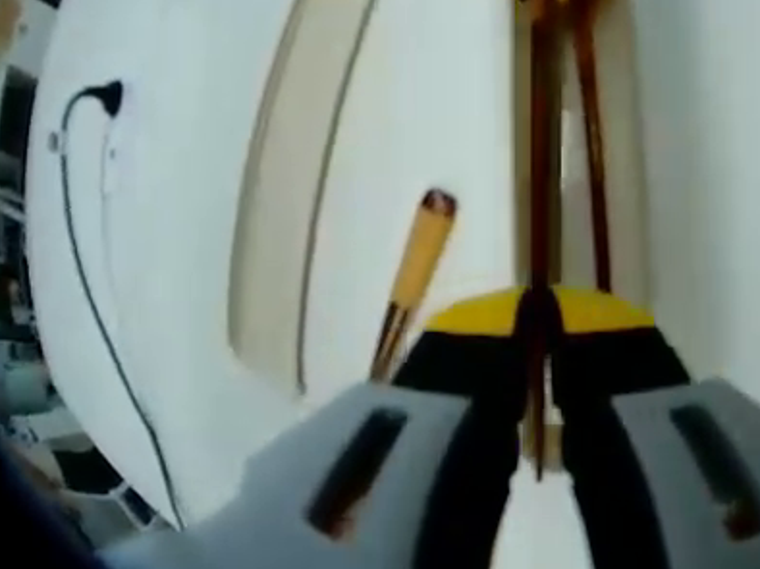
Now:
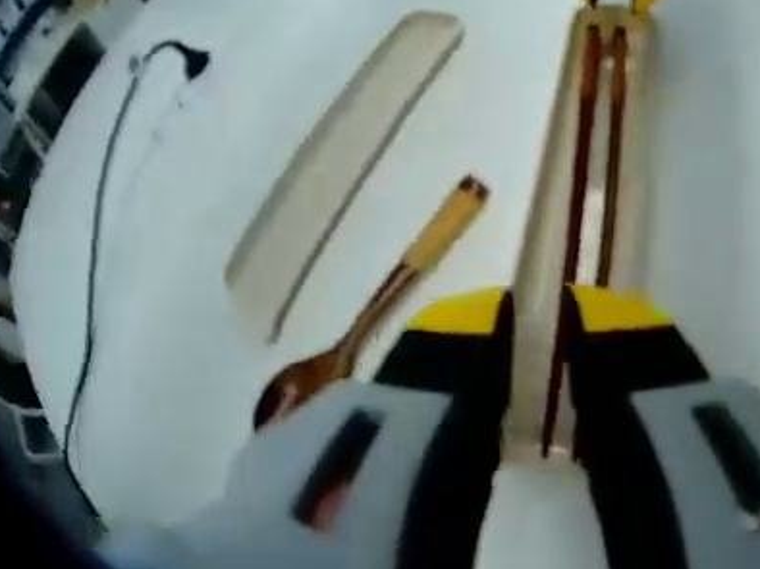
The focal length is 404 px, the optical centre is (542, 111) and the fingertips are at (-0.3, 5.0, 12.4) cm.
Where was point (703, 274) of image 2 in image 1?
[691, 265]
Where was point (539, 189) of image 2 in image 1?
[514, 183]
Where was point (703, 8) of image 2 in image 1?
out of view
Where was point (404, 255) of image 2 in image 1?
[392, 292]
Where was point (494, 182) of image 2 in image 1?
[460, 187]
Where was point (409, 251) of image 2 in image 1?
[396, 286]
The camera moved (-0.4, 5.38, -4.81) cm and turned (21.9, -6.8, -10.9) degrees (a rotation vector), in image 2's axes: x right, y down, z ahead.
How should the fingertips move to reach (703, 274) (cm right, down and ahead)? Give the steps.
In image 1: (691, 265)
Lens distortion: large, but it mostly cancels out here
With the camera's turn undone = (691, 265) rotated by (-21.9, 6.8, 10.9) degrees = (742, 548)
Shift in y = 548 − 274 = 274 px
Pixels from centre = 548 − 111 = 437 px
Depth = (focal length × move down − pixels from centre × move ahead) / shift = (404 × 5.38 − 437 × (-4.81)) / 274 = (2173.52 − (-2101.97)) / 274 = 4275.49 / 274 = 15.6 cm
Right of the camera ≈ 7.0 cm
Down from the camera ≈ 7.1 cm
From the fingertips = (right, down, depth) − fingertips = (7.0, 7.1, 15.6) − (-0.3, 5.0, 12.4) = (7.3, 2.1, 3.2) cm
Between the fingers? no
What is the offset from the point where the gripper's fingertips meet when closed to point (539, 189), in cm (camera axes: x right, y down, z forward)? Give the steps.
In image 1: (514, 183)
Lens distortion: small
With the camera's turn undone = (514, 183) rotated by (-21.9, 6.8, 10.9) degrees = (530, 359)
Shift in y = 359 − 189 = 170 px
Pixels from centre = 359 − 111 = 248 px
Depth = (focal length × move down − pixels from centre × move ahead) / shift = (404 × 5.38 − 248 × (-4.81)) / 170 = (2173.52 − (-1192.88)) / 170 = 3366.4 / 170 = 19.8 cm
Right of the camera = (x − centre x) × depth / focal length = (539 − 542) × 19.8 / 404 = -0.1 cm
Down from the camera = (y − centre y) × depth / focal length = (189 − 111) × 19.8 / 404 = 3.8 cm
From the fingertips = (right, down, depth) − fingertips = (-0.1, 3.8, 19.8) − (-0.3, 5.0, 12.4) = (0.2, -1.2, 7.4) cm
Between the fingers? no
